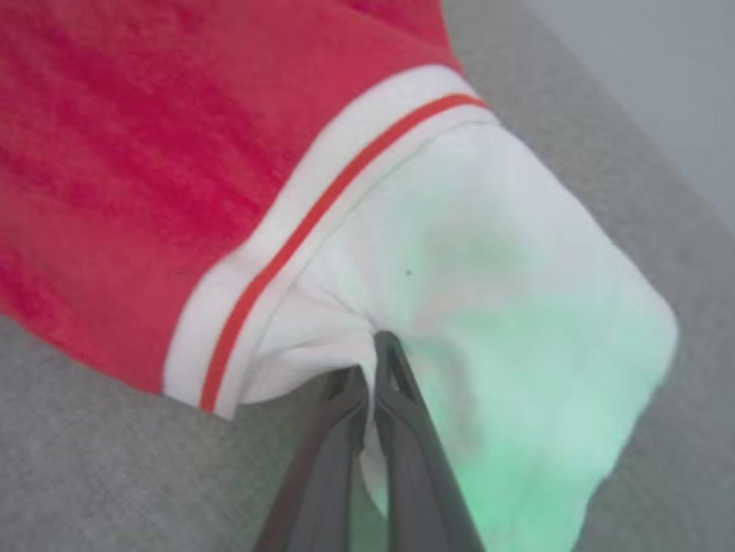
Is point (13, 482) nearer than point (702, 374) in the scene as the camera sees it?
Yes

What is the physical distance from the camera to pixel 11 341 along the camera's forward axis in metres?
0.12

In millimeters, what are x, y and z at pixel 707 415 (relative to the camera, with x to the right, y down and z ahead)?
(163, 67, 175)

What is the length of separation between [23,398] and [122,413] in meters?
0.03

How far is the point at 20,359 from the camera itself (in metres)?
0.11

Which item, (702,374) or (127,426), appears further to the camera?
(702,374)

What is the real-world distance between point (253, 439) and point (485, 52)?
21.0 cm

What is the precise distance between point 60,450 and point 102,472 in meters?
0.01

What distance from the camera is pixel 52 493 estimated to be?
0.11m

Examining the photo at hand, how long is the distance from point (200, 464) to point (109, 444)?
0.092 feet

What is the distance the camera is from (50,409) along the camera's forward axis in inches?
4.46

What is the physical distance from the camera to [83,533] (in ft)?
0.36

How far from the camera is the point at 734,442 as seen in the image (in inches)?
6.95

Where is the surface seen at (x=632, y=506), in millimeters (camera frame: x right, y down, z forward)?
(110, 95, 152)

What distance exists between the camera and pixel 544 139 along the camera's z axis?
18.5cm

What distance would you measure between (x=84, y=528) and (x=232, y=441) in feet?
0.16

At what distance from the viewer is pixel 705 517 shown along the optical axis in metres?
0.16

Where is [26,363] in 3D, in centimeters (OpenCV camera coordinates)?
(-10.7, 2.7, 11.4)

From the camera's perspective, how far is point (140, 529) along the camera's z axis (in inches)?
4.42
